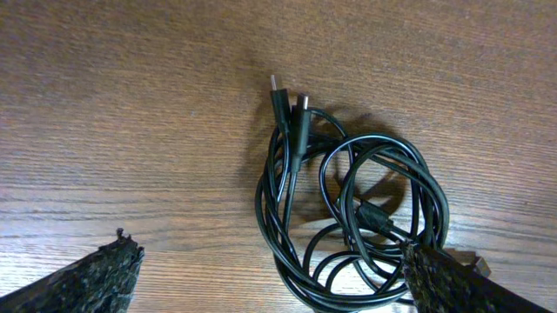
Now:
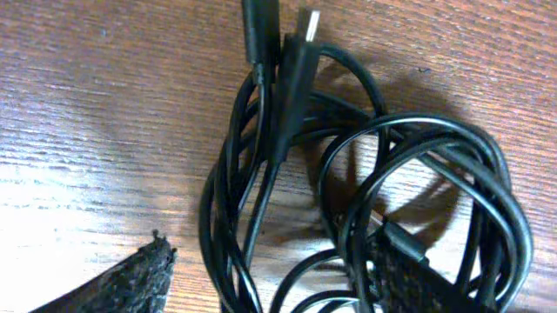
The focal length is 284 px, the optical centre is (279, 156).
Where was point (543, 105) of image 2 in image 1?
[438, 126]
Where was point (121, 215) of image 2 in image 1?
[199, 217]
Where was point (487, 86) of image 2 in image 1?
[405, 119]
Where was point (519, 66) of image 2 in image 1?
[420, 106]
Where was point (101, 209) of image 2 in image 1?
[188, 214]
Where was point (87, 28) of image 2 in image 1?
[184, 111]
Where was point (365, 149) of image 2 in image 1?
[342, 161]
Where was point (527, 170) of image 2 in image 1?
[440, 165]
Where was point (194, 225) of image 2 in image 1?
[245, 219]
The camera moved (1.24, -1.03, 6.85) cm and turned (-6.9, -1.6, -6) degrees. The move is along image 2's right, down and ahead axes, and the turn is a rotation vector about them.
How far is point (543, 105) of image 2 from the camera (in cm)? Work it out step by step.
Same point in image 1: (438, 126)
Lens distortion: small
With the camera's turn undone = (438, 126) rotated by (6.9, 1.6, 6) degrees = (456, 108)
Parallax in x = 456 - 543 = -87 px
Pixels from centre = 456 - 279 = 177 px
Depth = (focal length * move right - pixels from centre * move ahead) / parallax = (284 * 1.24 - 177 * 6.85) / (-87) = (352.16 - 1212.45) / (-87) = -860.29 / (-87) = 9.9 cm
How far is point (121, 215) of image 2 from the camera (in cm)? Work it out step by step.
Same point in image 1: (199, 217)
Lens distortion: small
With the camera's turn undone = (199, 217) rotated by (6.9, 1.6, 6) degrees = (205, 174)
Parallax in x = 205 - 121 = 84 px
Pixels from centre = 205 - 279 = -74 px
Depth = (focal length * move right - pixels from centre * move ahead) / parallax = (284 * 1.24 - (-74) * 6.85) / 84 = (352.16 - (-506.9)) / 84 = 859.06 / 84 = 10.2 cm
